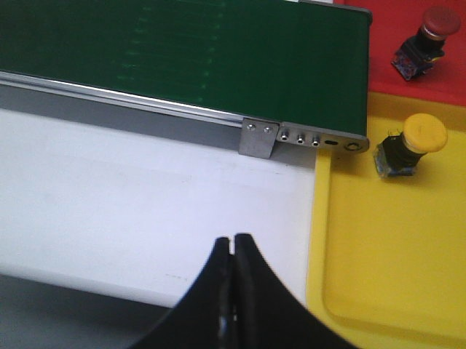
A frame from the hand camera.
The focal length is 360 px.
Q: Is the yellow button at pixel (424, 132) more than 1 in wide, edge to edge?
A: yes
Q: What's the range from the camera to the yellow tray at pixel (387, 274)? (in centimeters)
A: It's about 33.1 cm away.
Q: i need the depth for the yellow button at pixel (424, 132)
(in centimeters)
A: Estimated at 31.1 cm.
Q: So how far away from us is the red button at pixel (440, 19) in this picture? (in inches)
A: Somewhere near 14.3 in.
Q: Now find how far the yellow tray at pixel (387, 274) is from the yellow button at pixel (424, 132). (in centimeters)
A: Roughly 13.2 cm.
